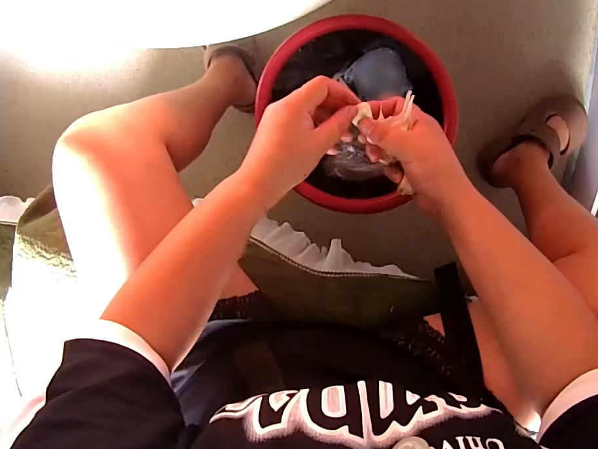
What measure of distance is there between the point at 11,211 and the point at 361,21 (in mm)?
785

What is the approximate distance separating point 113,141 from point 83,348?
205 mm

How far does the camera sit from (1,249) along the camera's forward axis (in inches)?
24.84

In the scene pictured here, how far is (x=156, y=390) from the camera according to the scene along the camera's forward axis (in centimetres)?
26.0

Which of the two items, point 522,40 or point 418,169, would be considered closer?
point 418,169

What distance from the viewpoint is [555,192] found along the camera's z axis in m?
0.469

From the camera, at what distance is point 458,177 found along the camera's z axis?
332 millimetres

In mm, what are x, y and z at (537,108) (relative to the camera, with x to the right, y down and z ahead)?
(453, -227, 649)

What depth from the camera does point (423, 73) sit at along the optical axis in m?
0.435

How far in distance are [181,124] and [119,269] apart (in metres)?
0.196

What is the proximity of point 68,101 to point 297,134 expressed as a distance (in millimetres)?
798

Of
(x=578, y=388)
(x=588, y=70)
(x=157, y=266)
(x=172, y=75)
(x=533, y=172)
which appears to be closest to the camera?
(x=578, y=388)

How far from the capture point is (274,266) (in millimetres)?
538

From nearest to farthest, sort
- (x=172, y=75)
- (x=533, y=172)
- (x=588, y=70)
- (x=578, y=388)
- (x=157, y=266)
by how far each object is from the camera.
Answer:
1. (x=578, y=388)
2. (x=157, y=266)
3. (x=533, y=172)
4. (x=588, y=70)
5. (x=172, y=75)

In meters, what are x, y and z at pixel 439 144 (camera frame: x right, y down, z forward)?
(0.127, -0.074, 0.346)

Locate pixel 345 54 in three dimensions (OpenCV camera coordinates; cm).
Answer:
(6.0, -21.6, 47.9)

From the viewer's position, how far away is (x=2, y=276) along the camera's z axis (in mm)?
576

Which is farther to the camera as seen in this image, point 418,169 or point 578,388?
point 418,169

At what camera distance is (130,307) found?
1.005ft

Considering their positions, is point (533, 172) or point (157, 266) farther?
point (533, 172)

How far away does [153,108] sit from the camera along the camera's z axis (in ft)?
1.390

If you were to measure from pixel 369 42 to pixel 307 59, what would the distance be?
0.254 ft

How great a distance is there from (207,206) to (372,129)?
16.2 centimetres
